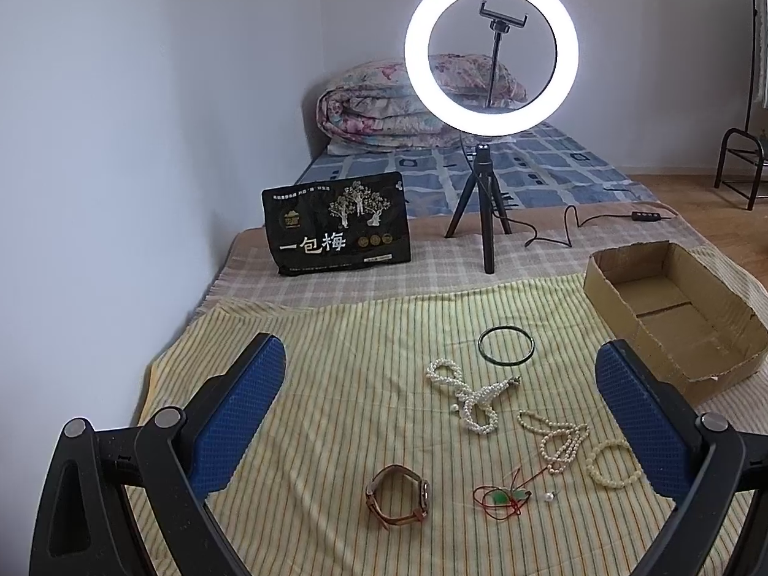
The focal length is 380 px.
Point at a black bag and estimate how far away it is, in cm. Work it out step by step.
Position in the image: (336, 227)
Edge pixels: (266, 234), (406, 216)
Apparent span = sqrt((406 - 266)**2 + (234 - 216)**2) = 141 px
Real span ~ 23.5 cm
Distance = focal length * real span / apparent span = 380 * 23.5 / 141 = 63.3 cm
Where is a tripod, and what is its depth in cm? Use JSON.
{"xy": [485, 170], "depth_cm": 60.5}
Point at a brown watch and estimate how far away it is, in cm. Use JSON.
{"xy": [397, 497], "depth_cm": 27.8}
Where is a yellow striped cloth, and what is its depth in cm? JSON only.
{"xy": [324, 367], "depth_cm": 42.1}
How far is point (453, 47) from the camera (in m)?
1.621
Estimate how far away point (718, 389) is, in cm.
30.7
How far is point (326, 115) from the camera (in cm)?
121.0
